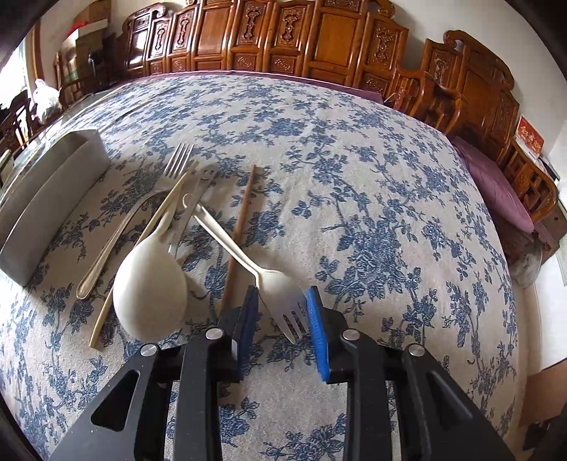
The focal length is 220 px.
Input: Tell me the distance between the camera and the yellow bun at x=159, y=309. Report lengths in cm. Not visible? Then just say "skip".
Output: skip
Input: The white fork at x=280, y=294 is how far from the camera, in cm? Not visible? Then just say "skip".
Output: about 12.6 cm
